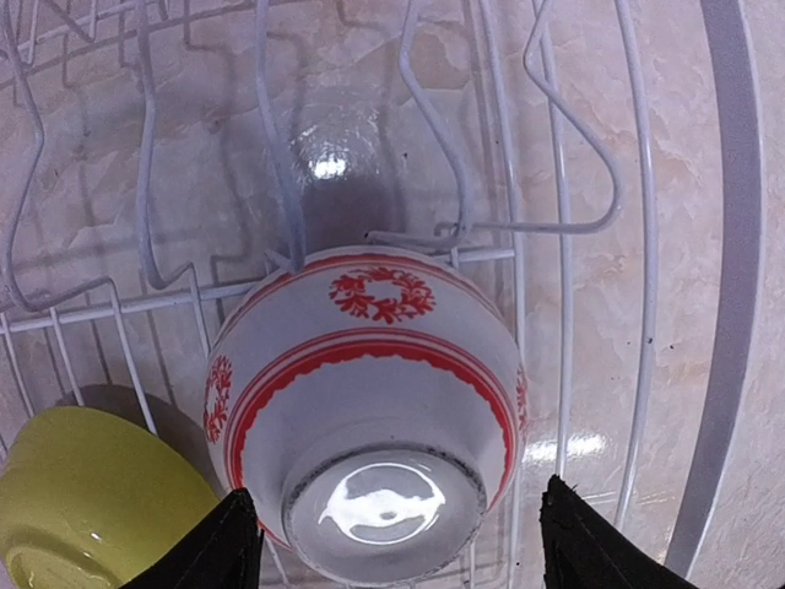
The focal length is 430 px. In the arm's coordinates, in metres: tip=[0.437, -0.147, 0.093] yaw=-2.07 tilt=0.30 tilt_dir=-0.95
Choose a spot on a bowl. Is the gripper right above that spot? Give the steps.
Bowl: at (366, 389)
Spot straight below the gripper: (398, 509)
Offset right in the picture ≈ -0.006 m
Offset up in the picture ≈ 0.028 m
Picture right, in the arm's axes = (cos(yaw), sin(yaw)) = (cos(-2.07), sin(-2.07)) = (-0.479, -0.878)
Picture up, in the arm's axes = (-sin(yaw), cos(yaw)) = (0.878, -0.479)
Move = offset right × picture right + offset up × picture up = -0.006 × (-0.479, -0.878) + 0.028 × (0.878, -0.479) = (0.027, -0.008) m
Target = tip + move = (0.437, -0.147) + (0.027, -0.008) = (0.464, -0.155) m
Length of the move = √(0.027² + (-0.008)²) = 0.028 m
Lined up (within 0.02 m)? 0.028 ≥ 0.02, so no
